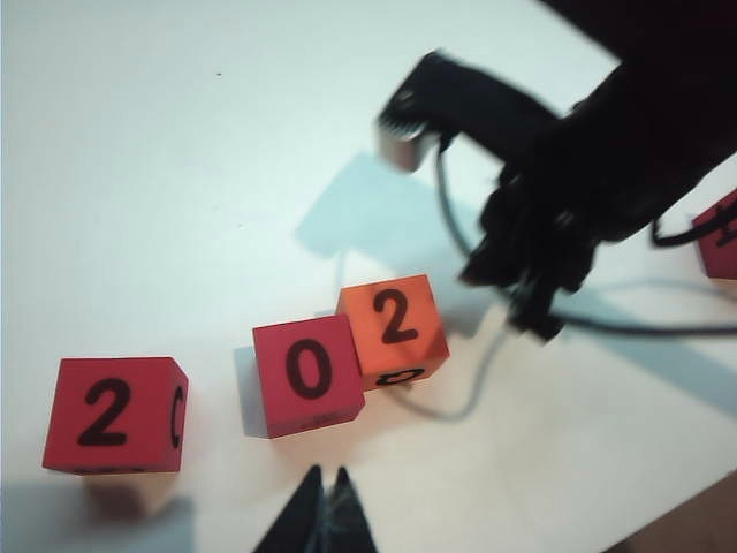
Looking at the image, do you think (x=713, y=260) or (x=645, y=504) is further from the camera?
(x=713, y=260)

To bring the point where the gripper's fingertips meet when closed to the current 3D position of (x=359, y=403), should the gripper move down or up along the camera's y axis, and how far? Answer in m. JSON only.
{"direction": "down", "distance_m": 0.026}

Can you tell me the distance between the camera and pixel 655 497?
12.60 inches

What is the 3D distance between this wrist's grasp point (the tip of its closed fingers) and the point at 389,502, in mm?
221

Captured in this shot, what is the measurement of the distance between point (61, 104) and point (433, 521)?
371mm

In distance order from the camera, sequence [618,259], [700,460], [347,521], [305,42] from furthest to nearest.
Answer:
[305,42] → [618,259] → [700,460] → [347,521]

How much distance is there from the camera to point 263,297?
335mm

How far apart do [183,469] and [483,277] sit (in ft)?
0.649

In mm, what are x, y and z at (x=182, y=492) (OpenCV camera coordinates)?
(-106, 116, 284)

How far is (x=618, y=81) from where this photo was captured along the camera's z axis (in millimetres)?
196

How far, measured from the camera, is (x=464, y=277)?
313 millimetres

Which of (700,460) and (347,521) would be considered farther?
(700,460)

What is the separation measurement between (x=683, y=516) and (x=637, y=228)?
7.93 inches

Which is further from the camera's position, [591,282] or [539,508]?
[591,282]

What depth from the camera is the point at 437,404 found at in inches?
12.74

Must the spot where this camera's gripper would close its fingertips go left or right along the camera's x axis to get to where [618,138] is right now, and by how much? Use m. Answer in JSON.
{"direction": "right", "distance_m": 0.102}

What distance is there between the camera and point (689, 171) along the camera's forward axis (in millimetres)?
199

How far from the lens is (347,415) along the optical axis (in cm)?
28.8

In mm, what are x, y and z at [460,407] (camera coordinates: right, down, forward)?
(51, 80, 325)

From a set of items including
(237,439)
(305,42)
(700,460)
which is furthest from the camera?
(305,42)

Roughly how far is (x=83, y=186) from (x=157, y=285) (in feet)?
0.291

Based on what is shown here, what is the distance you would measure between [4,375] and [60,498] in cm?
7.7

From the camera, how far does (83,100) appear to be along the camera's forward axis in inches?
14.73

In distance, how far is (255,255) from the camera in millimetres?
346

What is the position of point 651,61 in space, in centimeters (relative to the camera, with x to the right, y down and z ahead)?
(9.1, -7.2, 17.5)

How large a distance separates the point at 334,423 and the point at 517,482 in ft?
0.375

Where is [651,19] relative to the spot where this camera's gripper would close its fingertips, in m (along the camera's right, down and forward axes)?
(0.095, -0.119, 0.070)
